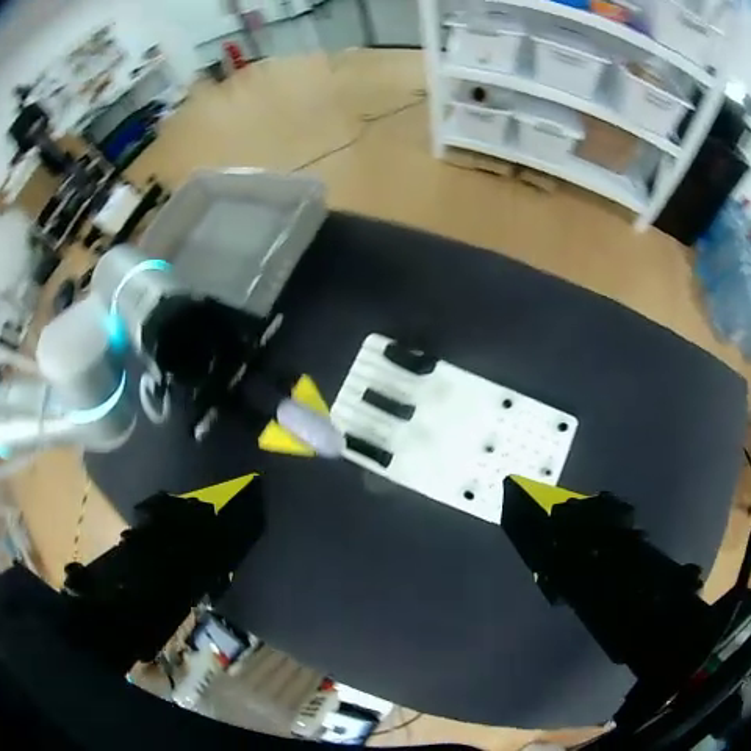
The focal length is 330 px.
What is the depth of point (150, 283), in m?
0.27
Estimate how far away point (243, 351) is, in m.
0.26
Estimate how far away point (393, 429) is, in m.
0.40
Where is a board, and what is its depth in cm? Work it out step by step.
Location: (463, 440)
Edge pixels: (422, 495), (474, 374)
Span in the image = √((474 − 422)² + (495 − 374)²) = 132 px
Actual span ≈ 16.1 cm
Distance = focal length × actual span ÷ span in the image = 330 × 16.1 ÷ 132 = 40.3 cm
